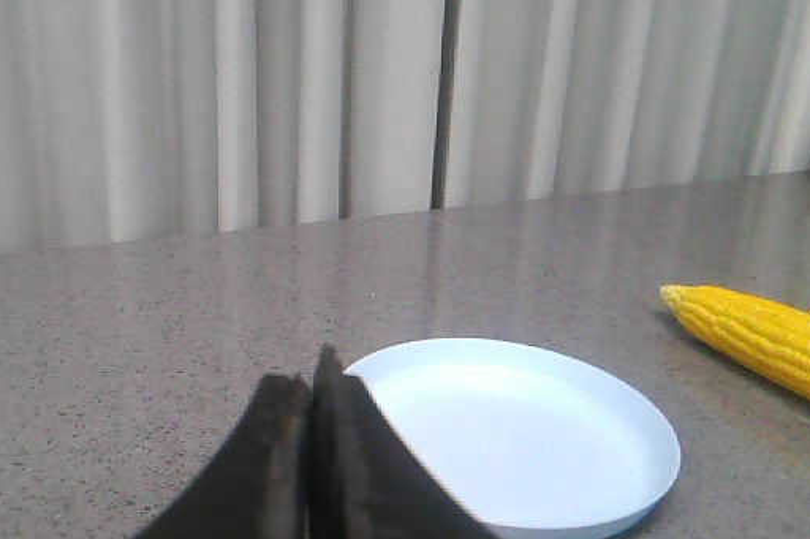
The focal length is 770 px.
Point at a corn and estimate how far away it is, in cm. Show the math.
Location: (772, 337)
Endpoints: (733, 357), (762, 297)
Span in pixels = √((762 − 733)² + (357 − 297)²) = 67 px
Actual span ≈ 4.6 cm
Depth = focal length × actual span ÷ span in pixels = 770 × 4.6 ÷ 67 = 52.9 cm
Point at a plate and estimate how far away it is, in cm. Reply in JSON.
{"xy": [546, 446], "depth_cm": 42.5}
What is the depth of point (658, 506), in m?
0.383
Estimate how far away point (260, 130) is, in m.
0.786
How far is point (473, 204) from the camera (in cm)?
91.7
